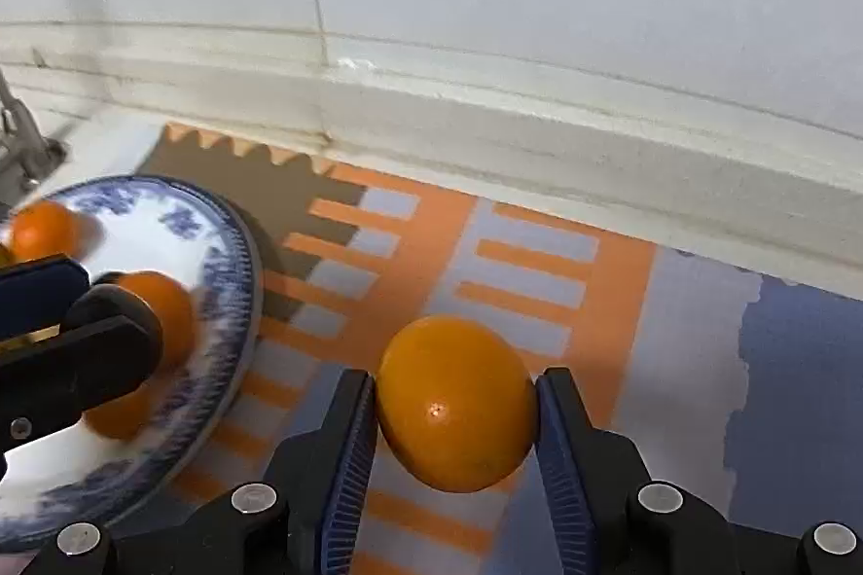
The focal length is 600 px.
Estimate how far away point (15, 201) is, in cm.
34.4
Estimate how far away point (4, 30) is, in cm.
42.7
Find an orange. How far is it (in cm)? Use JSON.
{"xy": [453, 390], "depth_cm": 10.3}
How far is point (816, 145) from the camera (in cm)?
23.5
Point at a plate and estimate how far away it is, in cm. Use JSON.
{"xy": [172, 228], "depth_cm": 27.5}
